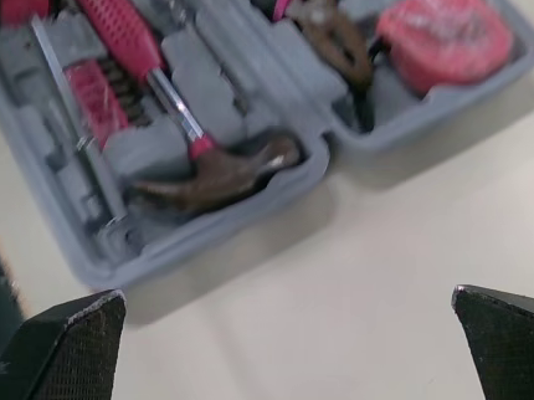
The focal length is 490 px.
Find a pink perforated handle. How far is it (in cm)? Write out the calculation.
Position in the image: (127, 35)
Edges: (96, 29), (132, 5)
Span in the image = √((132 − 96)² + (29 − 5)²) = 43 px
Physical span ≈ 2.1 cm
Depth = focal length × physical span / span in the image = 490 × 2.1 / 43 = 23.9 cm
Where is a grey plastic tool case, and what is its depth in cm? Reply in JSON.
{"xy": [294, 96], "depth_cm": 21.5}
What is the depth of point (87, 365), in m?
0.079
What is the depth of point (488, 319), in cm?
8.9
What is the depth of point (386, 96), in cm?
22.6
